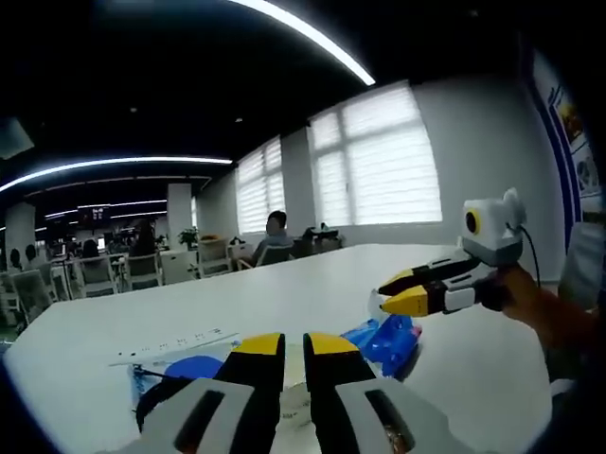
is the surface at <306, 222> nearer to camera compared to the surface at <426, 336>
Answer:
nope
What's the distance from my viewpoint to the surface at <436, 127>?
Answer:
1.54 m
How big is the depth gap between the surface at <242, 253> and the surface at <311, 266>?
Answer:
2.13 m
